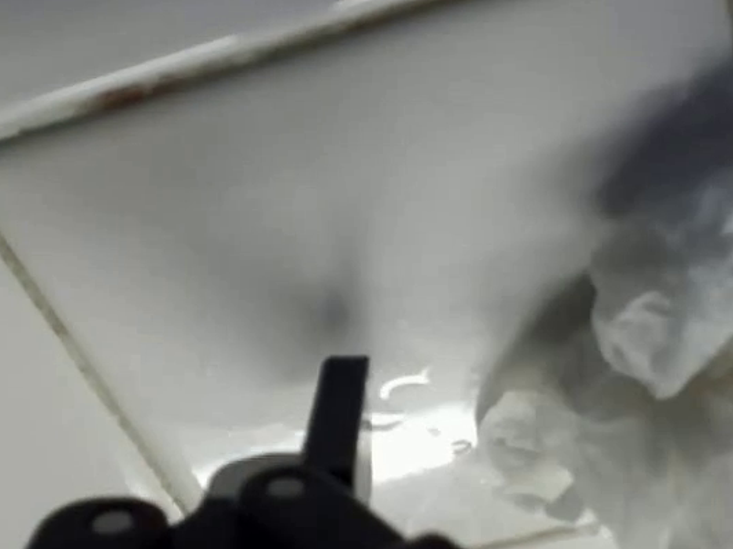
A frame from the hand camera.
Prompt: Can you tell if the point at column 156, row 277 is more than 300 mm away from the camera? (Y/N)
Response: N

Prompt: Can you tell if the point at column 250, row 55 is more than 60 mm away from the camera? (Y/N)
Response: Y

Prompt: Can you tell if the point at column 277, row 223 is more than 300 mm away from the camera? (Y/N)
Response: N

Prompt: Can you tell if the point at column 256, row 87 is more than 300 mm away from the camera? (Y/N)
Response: N

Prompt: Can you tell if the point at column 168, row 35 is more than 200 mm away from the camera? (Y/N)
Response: N

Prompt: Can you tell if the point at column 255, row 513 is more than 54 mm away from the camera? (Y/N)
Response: Y

